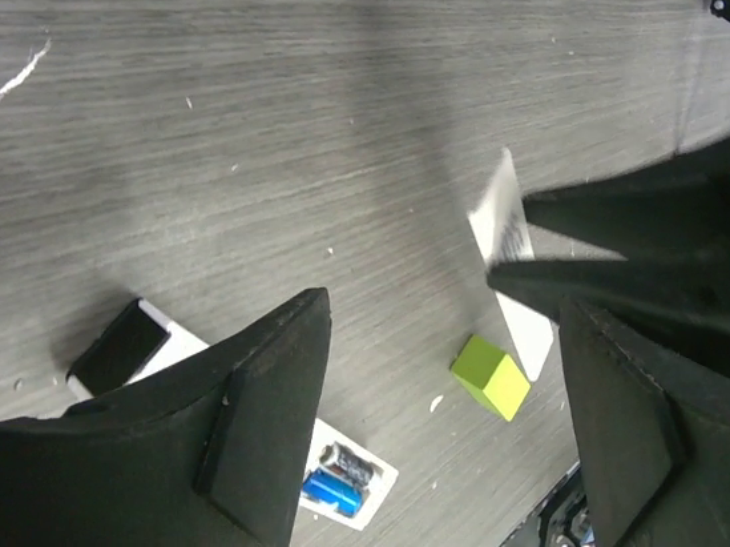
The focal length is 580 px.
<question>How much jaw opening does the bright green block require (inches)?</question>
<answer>1.2 inches</answer>
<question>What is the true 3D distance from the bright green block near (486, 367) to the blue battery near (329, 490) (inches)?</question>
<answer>4.2 inches</answer>
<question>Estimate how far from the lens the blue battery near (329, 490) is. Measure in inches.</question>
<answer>9.0 inches</answer>
